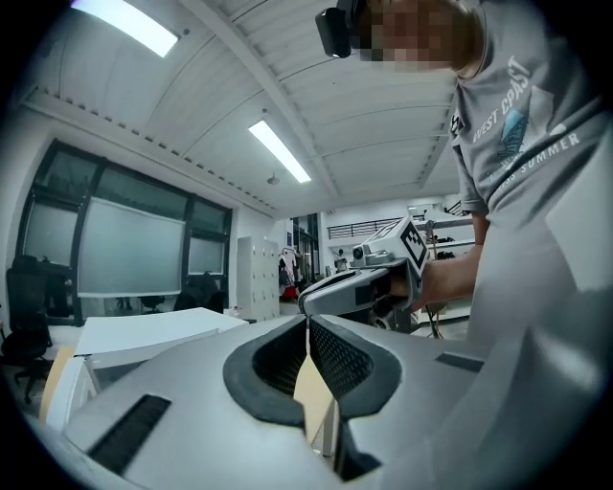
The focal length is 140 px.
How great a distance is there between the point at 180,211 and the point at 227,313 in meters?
2.137

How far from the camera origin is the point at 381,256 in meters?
0.172

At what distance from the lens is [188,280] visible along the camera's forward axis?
2.104 metres

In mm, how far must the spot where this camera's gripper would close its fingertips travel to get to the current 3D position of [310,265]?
5080

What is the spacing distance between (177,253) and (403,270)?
10.093 feet

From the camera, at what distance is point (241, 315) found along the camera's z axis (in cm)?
255.0

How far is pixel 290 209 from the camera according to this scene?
157.23 inches

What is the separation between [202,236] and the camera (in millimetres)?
2501

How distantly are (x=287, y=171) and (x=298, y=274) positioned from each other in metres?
3.013

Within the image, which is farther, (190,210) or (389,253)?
(190,210)

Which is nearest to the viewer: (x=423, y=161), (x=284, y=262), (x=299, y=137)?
(x=299, y=137)

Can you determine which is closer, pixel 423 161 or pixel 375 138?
pixel 375 138

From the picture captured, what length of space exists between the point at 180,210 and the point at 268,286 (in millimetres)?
2358

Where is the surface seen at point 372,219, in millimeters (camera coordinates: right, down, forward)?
(2242, -894, 4770)

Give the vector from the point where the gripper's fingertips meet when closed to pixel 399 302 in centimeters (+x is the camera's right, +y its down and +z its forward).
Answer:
(10.6, 1.8, 4.5)

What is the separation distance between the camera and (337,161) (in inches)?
89.41

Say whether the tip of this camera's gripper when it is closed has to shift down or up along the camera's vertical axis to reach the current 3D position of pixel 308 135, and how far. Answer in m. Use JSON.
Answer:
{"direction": "up", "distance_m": 1.497}

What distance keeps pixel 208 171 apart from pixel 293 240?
3295 mm

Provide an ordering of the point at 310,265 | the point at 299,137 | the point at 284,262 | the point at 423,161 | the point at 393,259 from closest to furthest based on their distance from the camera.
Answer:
the point at 393,259
the point at 299,137
the point at 423,161
the point at 284,262
the point at 310,265

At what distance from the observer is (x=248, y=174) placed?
249.7cm

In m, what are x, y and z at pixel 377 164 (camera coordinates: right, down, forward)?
(1.275, -1.481, 2.291)

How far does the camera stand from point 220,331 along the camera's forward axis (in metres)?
0.334

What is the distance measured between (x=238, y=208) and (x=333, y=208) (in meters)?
2.295

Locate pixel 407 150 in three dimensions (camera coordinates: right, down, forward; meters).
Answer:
(1.640, -1.559, 1.856)

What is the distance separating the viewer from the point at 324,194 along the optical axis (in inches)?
136.85

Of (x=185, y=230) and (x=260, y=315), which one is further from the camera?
(x=260, y=315)

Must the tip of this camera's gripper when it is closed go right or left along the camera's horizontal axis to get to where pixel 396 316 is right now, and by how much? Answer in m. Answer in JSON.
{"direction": "right", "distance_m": 0.102}
